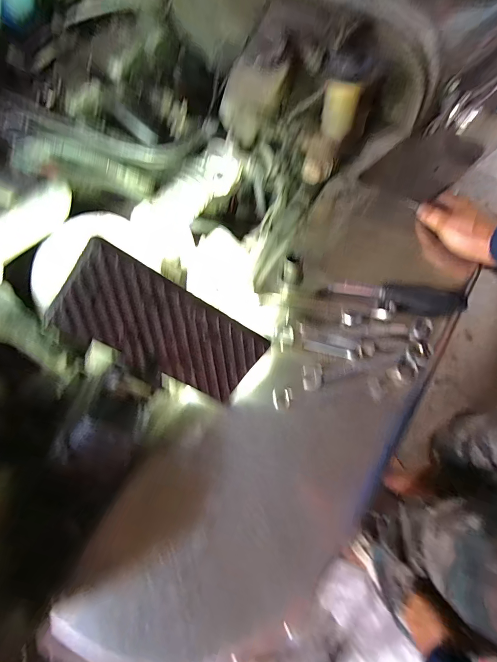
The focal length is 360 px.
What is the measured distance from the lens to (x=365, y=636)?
980 mm

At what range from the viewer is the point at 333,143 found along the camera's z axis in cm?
52.0

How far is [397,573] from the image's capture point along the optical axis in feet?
1.767

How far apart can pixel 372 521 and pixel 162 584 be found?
0.481 m

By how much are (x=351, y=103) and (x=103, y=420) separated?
46.9cm

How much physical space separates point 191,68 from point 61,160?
1.199 feet

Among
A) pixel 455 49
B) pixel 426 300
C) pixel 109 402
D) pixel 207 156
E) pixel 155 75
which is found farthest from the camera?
pixel 155 75

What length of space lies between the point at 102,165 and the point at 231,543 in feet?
1.930

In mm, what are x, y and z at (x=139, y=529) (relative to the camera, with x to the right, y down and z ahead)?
(-149, 272, 487)

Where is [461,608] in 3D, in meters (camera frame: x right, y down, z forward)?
(0.272, 0.355, 0.454)

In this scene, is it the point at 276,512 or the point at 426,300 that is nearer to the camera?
the point at 276,512

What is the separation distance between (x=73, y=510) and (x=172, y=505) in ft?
0.445

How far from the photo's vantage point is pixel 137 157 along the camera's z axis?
586mm

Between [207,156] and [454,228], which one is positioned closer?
[454,228]

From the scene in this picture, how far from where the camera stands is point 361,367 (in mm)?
440

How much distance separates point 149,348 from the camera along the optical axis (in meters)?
0.365

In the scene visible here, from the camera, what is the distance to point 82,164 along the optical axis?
0.586 m

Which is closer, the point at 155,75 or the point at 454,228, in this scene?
the point at 454,228

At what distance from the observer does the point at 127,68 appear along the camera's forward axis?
2.133ft

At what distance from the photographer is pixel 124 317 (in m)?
0.345

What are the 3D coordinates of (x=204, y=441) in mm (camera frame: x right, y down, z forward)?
(-53, 134, 431)

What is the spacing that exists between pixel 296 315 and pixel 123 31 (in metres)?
0.643

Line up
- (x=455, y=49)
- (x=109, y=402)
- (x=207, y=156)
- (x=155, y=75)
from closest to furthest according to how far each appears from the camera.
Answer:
1. (x=109, y=402)
2. (x=207, y=156)
3. (x=455, y=49)
4. (x=155, y=75)
